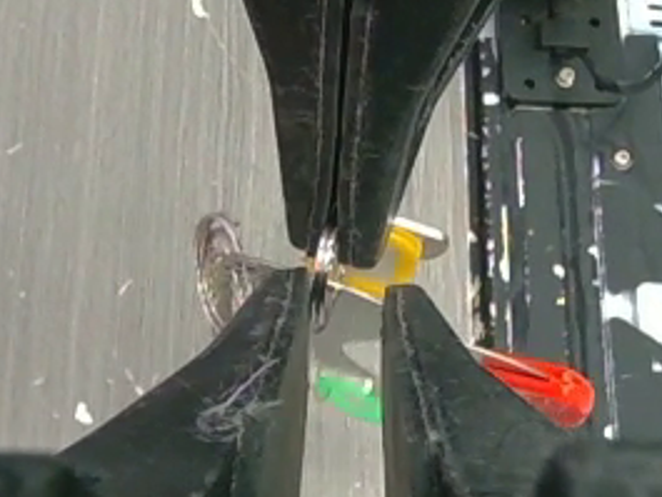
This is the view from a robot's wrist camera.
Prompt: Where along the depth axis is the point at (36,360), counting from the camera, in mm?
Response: about 484 mm

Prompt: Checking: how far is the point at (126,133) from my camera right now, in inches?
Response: about 20.4 in

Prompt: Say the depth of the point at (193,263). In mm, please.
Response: about 501 mm

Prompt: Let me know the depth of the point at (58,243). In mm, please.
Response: about 500 mm

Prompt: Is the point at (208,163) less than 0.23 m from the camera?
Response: no

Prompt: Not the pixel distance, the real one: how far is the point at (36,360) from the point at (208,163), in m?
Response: about 0.131 m

